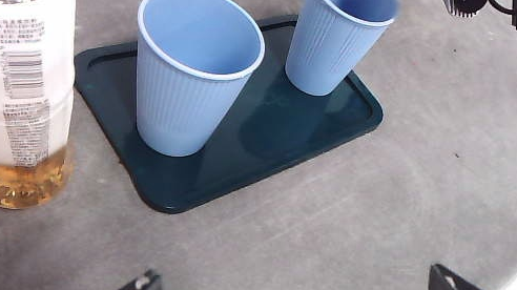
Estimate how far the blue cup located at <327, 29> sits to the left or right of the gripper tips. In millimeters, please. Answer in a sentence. The left/right gap between the gripper fingers and the blue cup located at <327, 29> measures 25 mm right.
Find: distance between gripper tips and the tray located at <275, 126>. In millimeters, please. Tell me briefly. Straight-line range from the fingertips to the tray: 324 mm.
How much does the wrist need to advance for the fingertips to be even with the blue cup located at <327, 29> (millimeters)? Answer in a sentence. In the pointing direction, the distance still to close between the jaws and the blue cup located at <327, 29> is 318 mm.
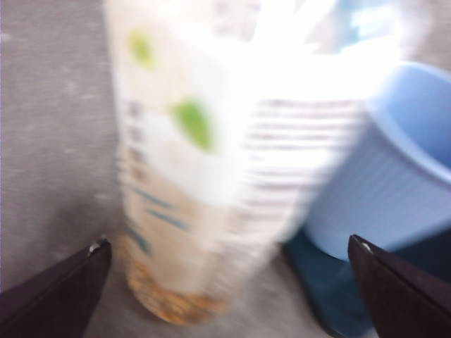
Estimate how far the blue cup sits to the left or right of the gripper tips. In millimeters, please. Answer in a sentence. The left/right gap between the gripper fingers and the blue cup measures 73 mm right.
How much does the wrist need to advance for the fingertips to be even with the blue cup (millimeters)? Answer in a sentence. In the pointing direction, the distance still to close between the jaws and the blue cup is 33 mm.
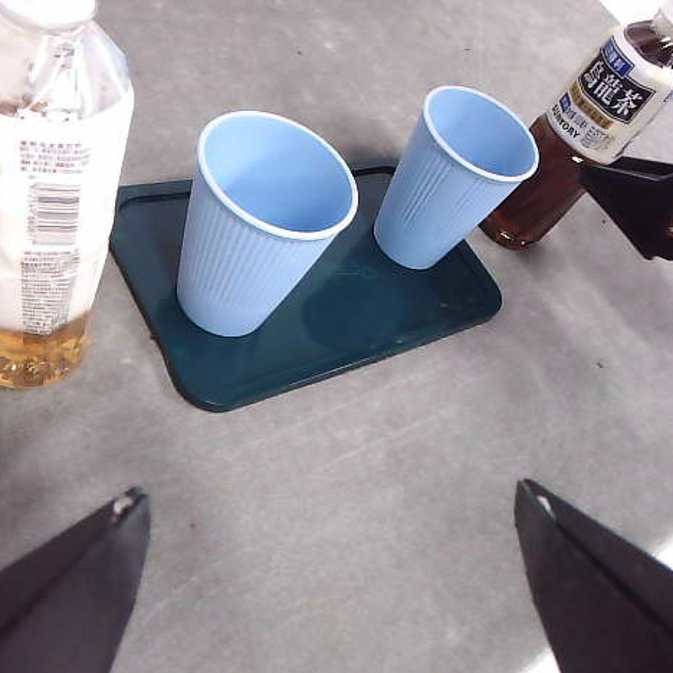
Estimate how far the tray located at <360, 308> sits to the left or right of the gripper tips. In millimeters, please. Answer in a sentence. The left/right gap between the gripper fingers and the tray measures 17 mm right.
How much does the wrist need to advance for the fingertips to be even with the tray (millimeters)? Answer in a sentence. In the pointing direction, the distance still to close between the jaws and the tray is 322 mm.
